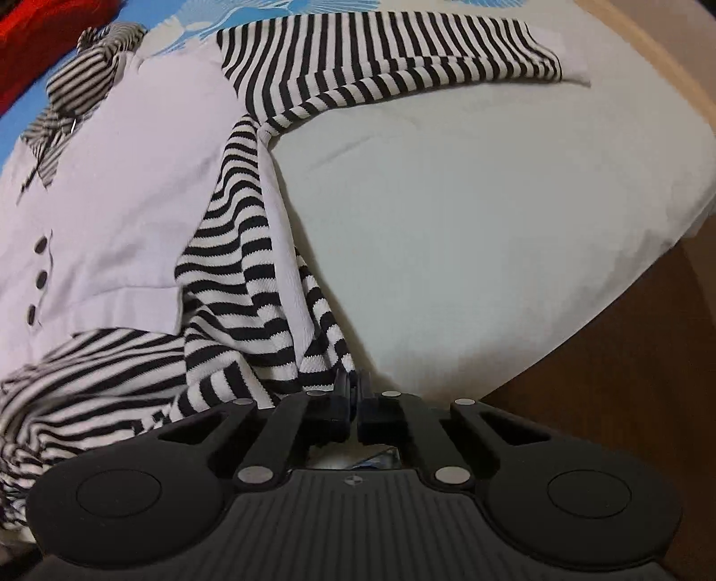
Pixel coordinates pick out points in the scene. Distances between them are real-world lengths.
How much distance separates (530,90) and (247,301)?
33.6cm

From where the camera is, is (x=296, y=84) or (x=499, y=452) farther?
(x=296, y=84)

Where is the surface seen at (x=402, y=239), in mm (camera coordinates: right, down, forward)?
(32, -40, 223)

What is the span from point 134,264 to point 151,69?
0.33 metres

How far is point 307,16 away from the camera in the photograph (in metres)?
0.28

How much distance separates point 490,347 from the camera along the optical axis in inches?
7.98

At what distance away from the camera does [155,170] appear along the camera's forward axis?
0.843ft

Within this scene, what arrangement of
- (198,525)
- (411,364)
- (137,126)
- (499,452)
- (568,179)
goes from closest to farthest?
(198,525), (499,452), (411,364), (568,179), (137,126)

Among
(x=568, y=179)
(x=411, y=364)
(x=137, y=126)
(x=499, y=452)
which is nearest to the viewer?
(x=499, y=452)

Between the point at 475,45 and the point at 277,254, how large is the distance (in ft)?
1.06

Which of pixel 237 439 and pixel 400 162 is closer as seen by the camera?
pixel 237 439

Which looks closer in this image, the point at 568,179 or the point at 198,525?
the point at 198,525

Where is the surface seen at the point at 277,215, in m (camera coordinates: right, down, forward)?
(-0.050, -0.053, 0.205)

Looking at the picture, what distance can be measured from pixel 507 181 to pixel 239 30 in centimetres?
34.7

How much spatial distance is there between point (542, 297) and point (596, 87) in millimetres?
310

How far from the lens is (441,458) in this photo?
0.06 meters

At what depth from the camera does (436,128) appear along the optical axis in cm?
24.8

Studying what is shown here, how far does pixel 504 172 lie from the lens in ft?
0.77

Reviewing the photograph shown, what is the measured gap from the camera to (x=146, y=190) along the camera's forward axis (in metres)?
0.25

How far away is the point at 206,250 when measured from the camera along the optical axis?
0.21 metres

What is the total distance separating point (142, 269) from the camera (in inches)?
8.67

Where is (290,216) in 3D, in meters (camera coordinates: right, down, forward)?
(-0.047, -0.059, 0.233)

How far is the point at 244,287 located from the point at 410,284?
4.20 inches
